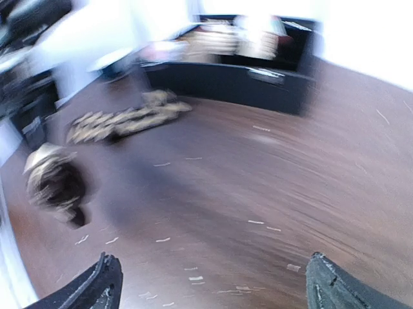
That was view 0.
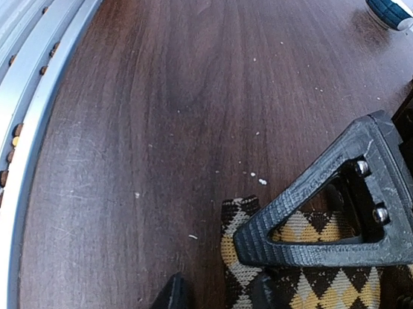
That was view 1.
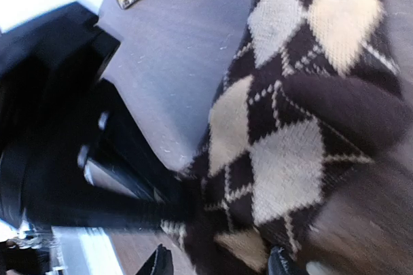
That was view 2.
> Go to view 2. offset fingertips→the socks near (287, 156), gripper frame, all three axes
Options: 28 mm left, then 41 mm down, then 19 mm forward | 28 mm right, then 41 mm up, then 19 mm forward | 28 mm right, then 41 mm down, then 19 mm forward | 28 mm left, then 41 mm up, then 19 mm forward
28 mm right, then 41 mm up, then 19 mm forward
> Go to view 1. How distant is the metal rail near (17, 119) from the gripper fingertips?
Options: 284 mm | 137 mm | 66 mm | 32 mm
137 mm
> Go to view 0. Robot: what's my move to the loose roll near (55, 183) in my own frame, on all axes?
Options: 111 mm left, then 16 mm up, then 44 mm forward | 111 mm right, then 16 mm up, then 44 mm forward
111 mm left, then 16 mm up, then 44 mm forward
